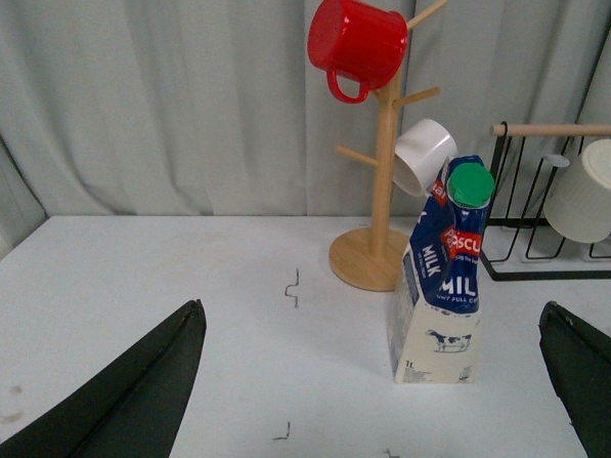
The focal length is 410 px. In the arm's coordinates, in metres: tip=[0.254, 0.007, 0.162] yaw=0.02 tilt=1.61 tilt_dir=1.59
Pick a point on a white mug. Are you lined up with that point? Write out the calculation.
White mug: pixel (610, 178)
Spot straight below the gripper: below the picture
Offset right in the picture ~ 0.282 m
Offset up in the picture ~ 0.299 m
Picture right, in the arm's axes = (cos(yaw), sin(yaw)) = (cos(0.02), sin(0.02)) = (1.000, 0.020)
Picture up, in the arm's axes = (-sin(yaw), cos(yaw)) = (-0.020, 1.000)
Move = offset right * picture right + offset up * picture up = 0.282 * (1.000, 0.020) + 0.299 * (-0.020, 1.000) = (0.276, 0.305) m
New position = tip + move = (0.254, 0.007) + (0.276, 0.305) = (0.530, 0.312) m
Length of the move = sqrt(0.276**2 + 0.305**2) = 0.411 m
Lined up (within 0.02 m)? 0.411 >= 0.02, so no
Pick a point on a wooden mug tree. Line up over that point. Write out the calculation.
Wooden mug tree: pixel (366, 253)
Spot straight below the gripper: below the picture
Offset right in the picture ~ 0.049 m
Offset up in the picture ~ 0.367 m
Picture right, in the arm's axes = (cos(yaw), sin(yaw)) = (cos(0.02), sin(0.02)) = (1.000, 0.020)
Picture up, in the arm's axes = (-sin(yaw), cos(yaw)) = (-0.020, 1.000)
Move = offset right * picture right + offset up * picture up = 0.049 * (1.000, 0.020) + 0.367 * (-0.020, 1.000) = (0.042, 0.368) m
New position = tip + move = (0.254, 0.007) + (0.042, 0.368) = (0.296, 0.375) m
Length of the move = sqrt(0.042**2 + 0.368**2) = 0.370 m
Lined up before moving (within 0.02 m)? 0.370 >= 0.02, so no
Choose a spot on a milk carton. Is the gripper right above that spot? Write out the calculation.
Milk carton: pixel (433, 324)
Spot straight below the gripper: below the picture
Offset right in the picture ~ 0.078 m
Offset up in the picture ~ 0.162 m
Picture right, in the arm's axes = (cos(yaw), sin(yaw)) = (cos(0.02), sin(0.02)) = (1.000, 0.020)
Picture up, in the arm's axes = (-sin(yaw), cos(yaw)) = (-0.020, 1.000)
Move = offset right * picture right + offset up * picture up = 0.078 * (1.000, 0.020) + 0.162 * (-0.020, 1.000) = (0.075, 0.164) m
New position = tip + move = (0.254, 0.007) + (0.075, 0.164) = (0.329, 0.171) m
Length of the move = sqrt(0.075**2 + 0.164**2) = 0.180 m
Lined up (within 0.02 m)? 0.180 >= 0.02, so no
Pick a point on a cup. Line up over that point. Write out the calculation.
Cup: pixel (355, 40)
Spot straight below the gripper: below the picture
Offset right in the picture ~ 0.016 m
Offset up in the picture ~ 0.296 m
Picture right, in the arm's axes = (cos(yaw), sin(yaw)) = (cos(0.02), sin(0.02)) = (1.000, 0.020)
Picture up, in the arm's axes = (-sin(yaw), cos(yaw)) = (-0.020, 1.000)
Move = offset right * picture right + offset up * picture up = 0.016 * (1.000, 0.020) + 0.296 * (-0.020, 1.000) = (0.010, 0.296) m
New position = tip + move = (0.254, 0.007) + (0.010, 0.296) = (0.264, 0.303) m
Length of the move = sqrt(0.010**2 + 0.296**2) = 0.296 m
Lined up before moving (within 0.02 m)? 0.296 >= 0.02, so no
